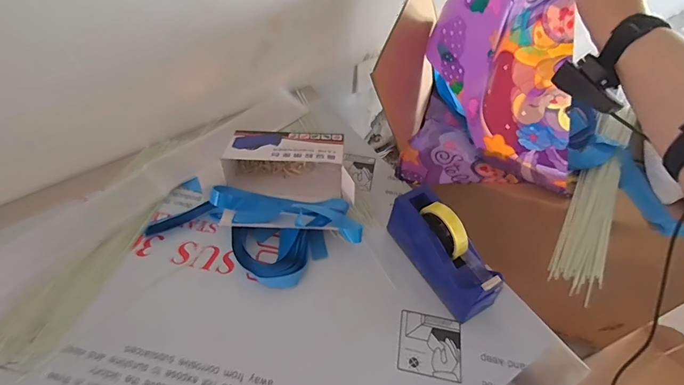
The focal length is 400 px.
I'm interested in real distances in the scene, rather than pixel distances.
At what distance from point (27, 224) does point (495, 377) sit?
0.835m

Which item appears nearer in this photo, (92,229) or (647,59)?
(647,59)

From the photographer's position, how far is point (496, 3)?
651mm

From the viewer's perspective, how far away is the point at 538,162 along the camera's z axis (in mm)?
672

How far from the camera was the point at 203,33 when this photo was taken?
74.8cm

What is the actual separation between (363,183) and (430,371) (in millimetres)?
354

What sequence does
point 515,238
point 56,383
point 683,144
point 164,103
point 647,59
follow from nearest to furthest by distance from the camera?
point 683,144
point 647,59
point 56,383
point 164,103
point 515,238

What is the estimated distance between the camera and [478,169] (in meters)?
0.746

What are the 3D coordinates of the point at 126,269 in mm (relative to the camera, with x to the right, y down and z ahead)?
(-355, 127, 656)

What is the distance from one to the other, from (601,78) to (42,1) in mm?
738

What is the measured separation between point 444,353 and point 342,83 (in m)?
0.684

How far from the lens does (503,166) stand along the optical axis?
0.738 m

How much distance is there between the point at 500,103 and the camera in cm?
66.1

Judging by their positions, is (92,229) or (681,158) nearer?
(681,158)

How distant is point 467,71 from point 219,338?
2.090 feet

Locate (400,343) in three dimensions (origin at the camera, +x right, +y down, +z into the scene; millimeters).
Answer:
(88, 225, 593)

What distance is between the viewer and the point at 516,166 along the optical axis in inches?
27.90

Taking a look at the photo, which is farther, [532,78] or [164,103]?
[164,103]

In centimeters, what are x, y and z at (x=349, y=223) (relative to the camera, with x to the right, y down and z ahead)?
(1.2, 5.0, 64.9)

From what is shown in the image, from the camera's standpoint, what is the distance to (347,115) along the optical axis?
3.642ft

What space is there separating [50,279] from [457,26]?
2.702 ft

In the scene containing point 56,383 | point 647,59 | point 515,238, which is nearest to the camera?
point 647,59

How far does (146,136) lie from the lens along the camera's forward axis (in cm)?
80.1
